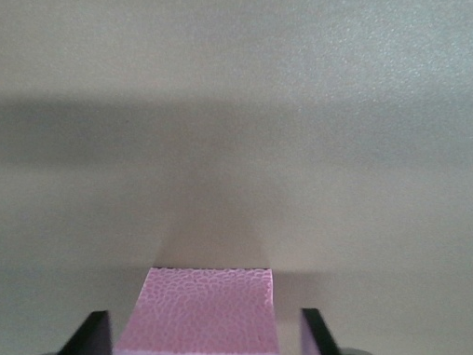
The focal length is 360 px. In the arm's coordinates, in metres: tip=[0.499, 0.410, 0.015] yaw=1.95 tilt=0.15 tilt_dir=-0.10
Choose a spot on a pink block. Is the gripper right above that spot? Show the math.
Pink block: pixel (196, 335)
Spot straight below the gripper: (205, 319)
Offset right in the image ≈ 0.001 m
Offset up in the image ≈ 0.015 m, after correcting for the viewing angle (in raw pixels, the point is below the landing spot)
Image right, in the arm's axes = (cos(yaw), sin(yaw)) = (cos(1.95), sin(1.95)) = (-0.370, 0.929)
Image up, in the arm's axes = (-sin(yaw), cos(yaw)) = (-0.929, -0.370)
Move = offset right * image right + offset up * image up = 0.001 * (-0.370, 0.929) + 0.015 * (-0.929, -0.370) = (-0.014, -0.005) m
New position = tip + move = (0.499, 0.410) + (-0.014, -0.005) = (0.485, 0.405) m
Distance to move = sqrt((-0.014)^2 + (-0.005)^2) = 0.015 m
Lined up (within 0.02 m)? 0.015 < 0.02, so yes
